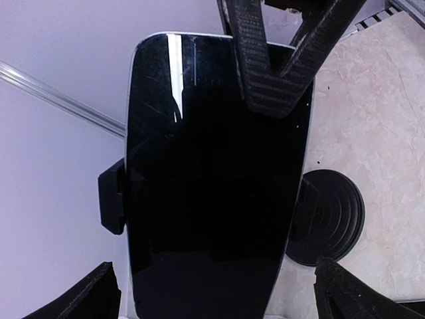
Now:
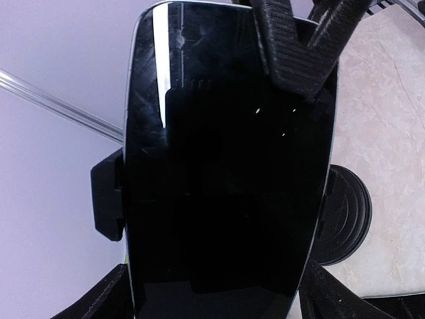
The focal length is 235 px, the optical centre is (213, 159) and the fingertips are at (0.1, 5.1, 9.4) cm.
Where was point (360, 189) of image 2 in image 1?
[353, 195]
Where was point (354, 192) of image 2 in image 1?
[348, 198]
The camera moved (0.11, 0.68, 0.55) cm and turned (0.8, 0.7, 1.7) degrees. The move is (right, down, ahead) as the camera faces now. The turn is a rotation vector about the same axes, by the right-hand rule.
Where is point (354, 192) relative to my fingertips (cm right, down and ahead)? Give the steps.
Match in image 1: (348, 198)
Lens distortion: too large to triangulate
Depth ~ 21.5 cm
Right of the camera ~ 14.9 cm
Down from the camera ~ 3.4 cm
From the fingertips = (right, down, depth) - fingertips = (14.9, 3.4, 21.5) - (0.1, 5.1, 9.4) = (14.8, -1.7, 12.1) cm
Is that point where the fingertips would close? no
